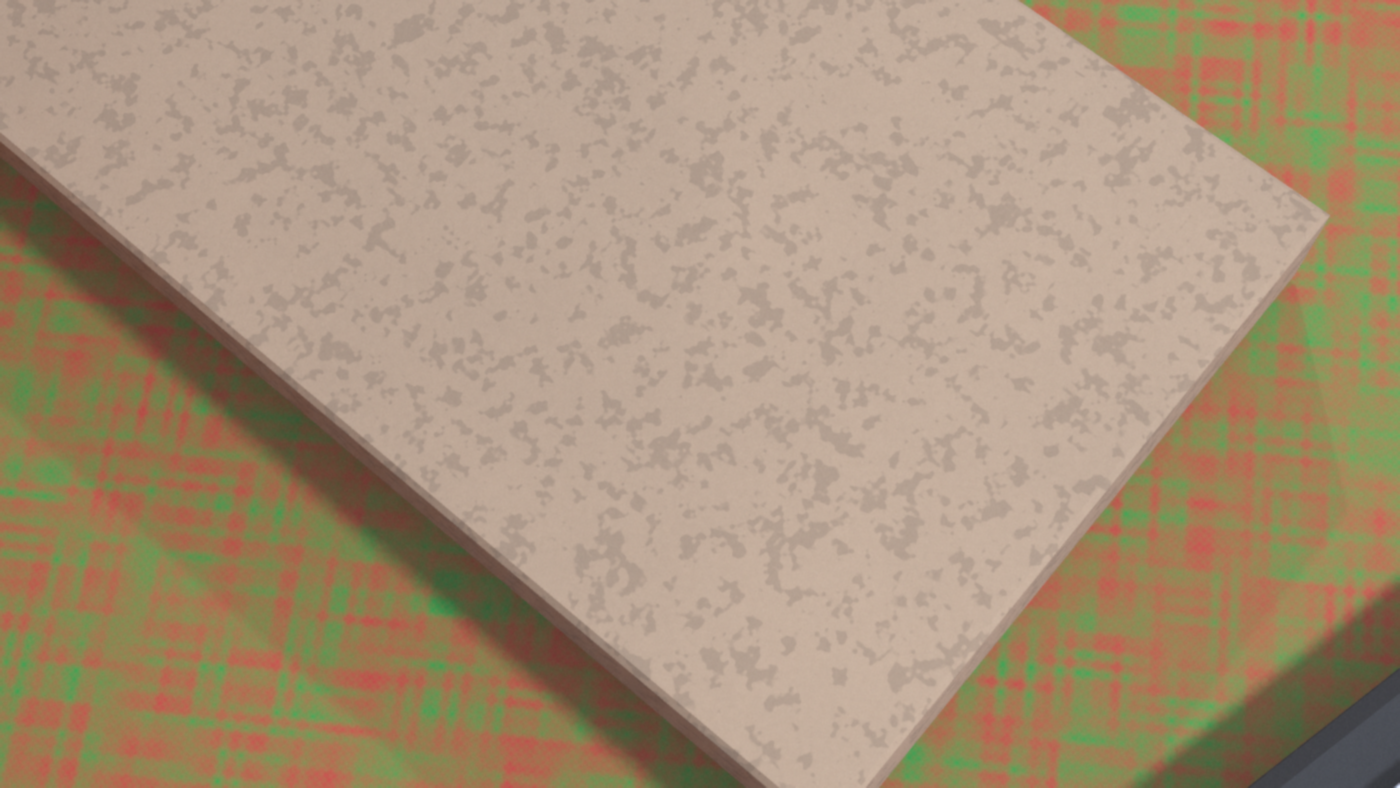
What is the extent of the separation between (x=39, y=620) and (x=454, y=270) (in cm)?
7.0

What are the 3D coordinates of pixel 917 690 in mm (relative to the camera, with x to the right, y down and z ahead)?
(24, 33, 226)

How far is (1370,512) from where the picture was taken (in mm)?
250

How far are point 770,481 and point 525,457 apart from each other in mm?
29

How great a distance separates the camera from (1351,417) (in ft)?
0.83

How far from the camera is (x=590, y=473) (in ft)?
0.78

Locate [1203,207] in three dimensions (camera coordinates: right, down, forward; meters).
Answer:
(0.061, -0.023, 0.243)

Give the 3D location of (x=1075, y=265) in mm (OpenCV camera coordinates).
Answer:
(45, -15, 241)

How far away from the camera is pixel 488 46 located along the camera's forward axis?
0.26 metres

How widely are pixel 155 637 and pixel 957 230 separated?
11.3cm

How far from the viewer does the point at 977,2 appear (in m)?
0.25

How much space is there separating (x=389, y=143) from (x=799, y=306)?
5.6 centimetres

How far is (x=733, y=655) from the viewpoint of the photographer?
22.9 centimetres

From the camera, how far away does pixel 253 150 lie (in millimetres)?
252

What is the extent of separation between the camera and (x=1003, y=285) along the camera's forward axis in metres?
0.24

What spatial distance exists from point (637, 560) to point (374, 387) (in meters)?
0.04

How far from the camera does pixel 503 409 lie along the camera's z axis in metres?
0.24

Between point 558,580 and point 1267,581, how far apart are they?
88 millimetres
